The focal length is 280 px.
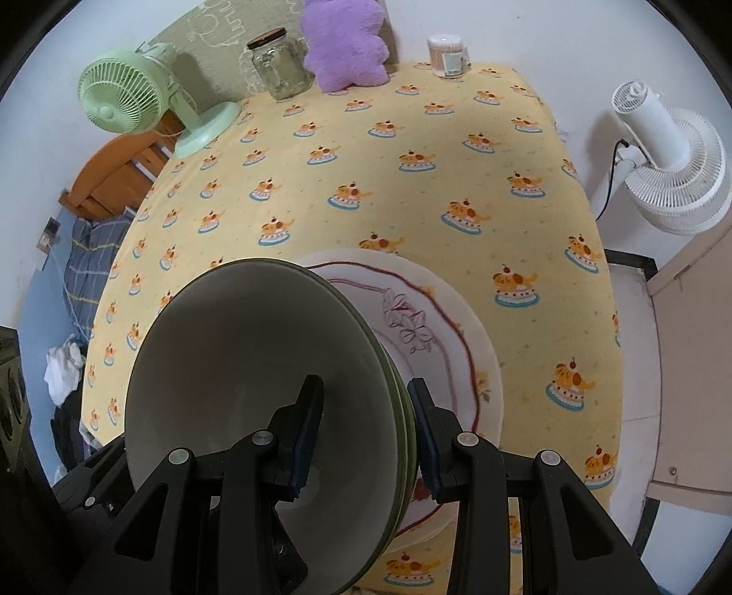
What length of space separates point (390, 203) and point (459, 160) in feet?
0.304

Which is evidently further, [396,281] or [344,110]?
[344,110]

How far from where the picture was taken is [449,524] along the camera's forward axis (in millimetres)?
149

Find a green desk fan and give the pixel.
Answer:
(132, 105)

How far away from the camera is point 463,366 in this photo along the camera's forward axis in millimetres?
147

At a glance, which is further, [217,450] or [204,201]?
[204,201]

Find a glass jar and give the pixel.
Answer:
(278, 64)

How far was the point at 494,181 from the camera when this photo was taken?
9.10 inches

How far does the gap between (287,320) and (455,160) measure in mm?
250

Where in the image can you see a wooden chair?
(114,179)

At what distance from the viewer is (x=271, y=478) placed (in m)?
0.064

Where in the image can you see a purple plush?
(343,46)

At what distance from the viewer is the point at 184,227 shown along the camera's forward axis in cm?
32.2

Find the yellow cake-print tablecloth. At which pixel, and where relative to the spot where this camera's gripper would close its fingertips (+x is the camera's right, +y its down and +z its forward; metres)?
(411, 182), offset (0.045, -0.163, 0.121)

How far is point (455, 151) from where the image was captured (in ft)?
0.831

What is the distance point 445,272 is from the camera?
21.2 cm

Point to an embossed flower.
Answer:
(426, 330)

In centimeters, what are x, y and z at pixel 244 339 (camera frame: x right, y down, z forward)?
(-5.2, 1.1, 11.5)

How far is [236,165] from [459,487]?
1.422ft

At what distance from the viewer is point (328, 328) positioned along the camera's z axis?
8.9 cm

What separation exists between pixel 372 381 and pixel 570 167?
32.5 centimetres

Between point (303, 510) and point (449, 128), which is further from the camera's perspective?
point (449, 128)

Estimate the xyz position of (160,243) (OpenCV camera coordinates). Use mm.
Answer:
(-301, -104, 329)
